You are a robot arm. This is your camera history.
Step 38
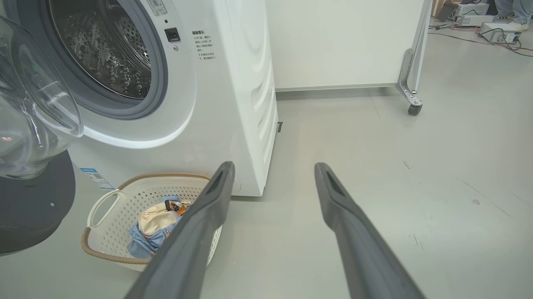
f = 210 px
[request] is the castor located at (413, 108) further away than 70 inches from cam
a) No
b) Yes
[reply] a)
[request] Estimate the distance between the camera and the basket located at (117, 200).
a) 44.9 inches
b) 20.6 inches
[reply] b)
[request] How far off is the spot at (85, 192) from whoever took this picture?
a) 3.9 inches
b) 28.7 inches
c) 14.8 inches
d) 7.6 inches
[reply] b)
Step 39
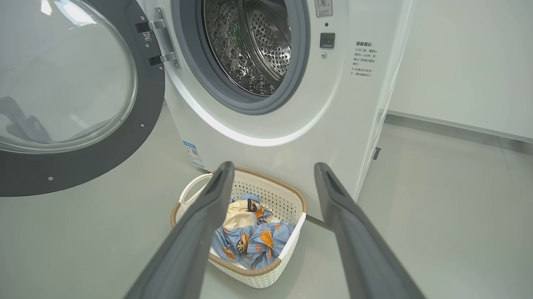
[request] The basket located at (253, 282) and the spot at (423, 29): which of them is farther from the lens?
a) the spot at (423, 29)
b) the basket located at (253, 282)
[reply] a)
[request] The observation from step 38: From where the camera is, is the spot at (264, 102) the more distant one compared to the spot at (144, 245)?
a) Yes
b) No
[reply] a)
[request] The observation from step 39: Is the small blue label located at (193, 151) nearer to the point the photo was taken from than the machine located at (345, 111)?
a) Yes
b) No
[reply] b)
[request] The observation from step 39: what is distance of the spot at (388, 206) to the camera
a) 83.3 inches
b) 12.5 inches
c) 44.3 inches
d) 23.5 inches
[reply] d)
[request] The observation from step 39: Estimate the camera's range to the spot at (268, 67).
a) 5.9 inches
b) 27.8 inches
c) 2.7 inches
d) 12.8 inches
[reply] b)
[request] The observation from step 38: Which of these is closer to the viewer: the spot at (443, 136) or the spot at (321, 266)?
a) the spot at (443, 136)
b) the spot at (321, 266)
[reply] b)
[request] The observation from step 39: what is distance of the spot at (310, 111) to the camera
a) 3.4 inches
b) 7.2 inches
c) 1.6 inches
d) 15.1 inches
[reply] d)
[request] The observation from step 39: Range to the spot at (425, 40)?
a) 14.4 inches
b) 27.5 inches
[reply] b)
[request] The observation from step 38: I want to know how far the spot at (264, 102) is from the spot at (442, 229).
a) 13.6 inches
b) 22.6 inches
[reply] b)
